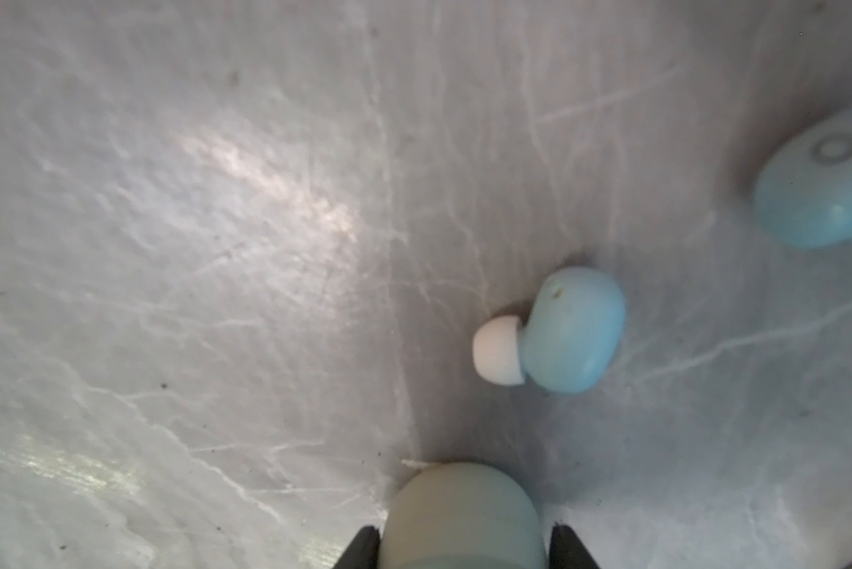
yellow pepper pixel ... Not in view.
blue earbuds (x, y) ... (558, 330)
